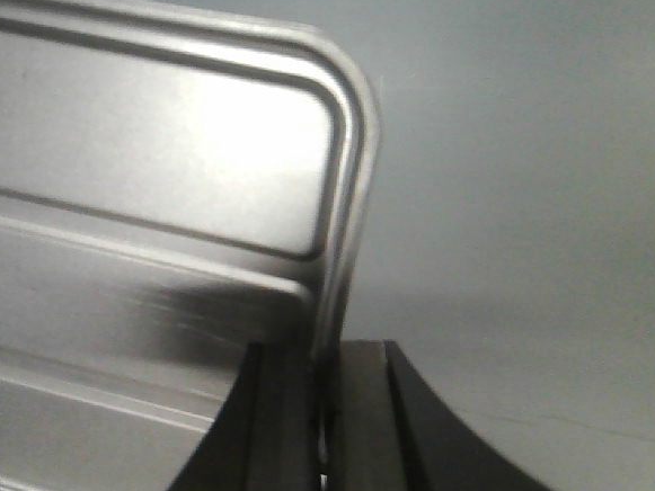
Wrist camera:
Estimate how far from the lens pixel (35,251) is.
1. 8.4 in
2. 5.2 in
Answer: 2
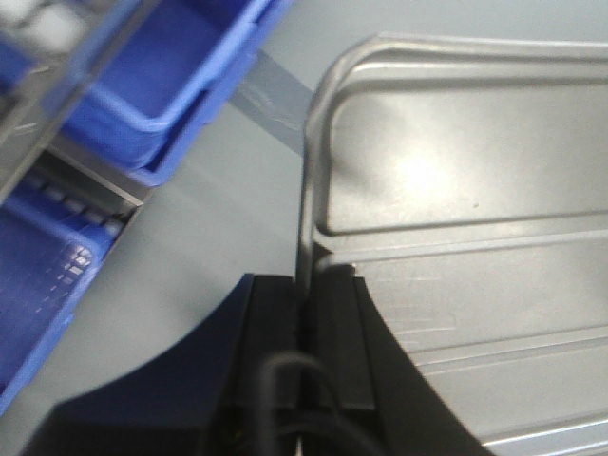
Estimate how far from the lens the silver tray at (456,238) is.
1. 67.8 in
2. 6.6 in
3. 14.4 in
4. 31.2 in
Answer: 2
